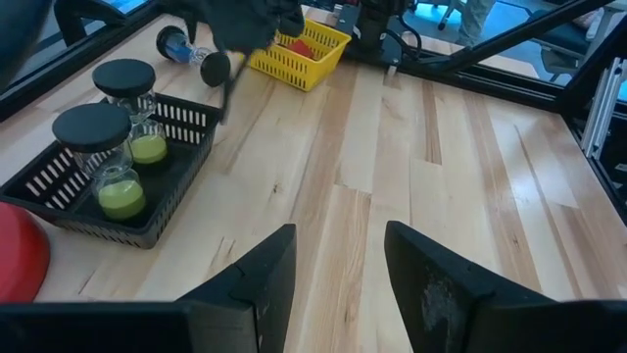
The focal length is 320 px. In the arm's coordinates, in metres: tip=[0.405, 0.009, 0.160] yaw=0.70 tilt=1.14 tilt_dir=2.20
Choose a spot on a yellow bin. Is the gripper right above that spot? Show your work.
Yellow bin: pixel (295, 61)
Where the gripper would land: below the picture
Offset right in the picture ≈ -0.023 m
Offset up in the picture ≈ 0.354 m
Picture right, in the arm's axes = (cos(yaw), sin(yaw)) = (cos(0.70), sin(0.70)) = (0.765, 0.644)
Picture up, in the arm's axes = (-sin(yaw), cos(yaw)) = (-0.644, 0.765)
Move = offset right × picture right + offset up × picture up = -0.023 × (0.765, 0.644) + 0.354 × (-0.644, 0.765) = (-0.246, 0.256) m
Goal = tip + move = (0.405, 0.009) + (-0.246, 0.256) = (0.159, 0.265) m
Distance to move = √((-0.246)² + 0.256²) = 0.355 m
Lined up (within 0.02 m)? 0.355 ≥ 0.02, so no
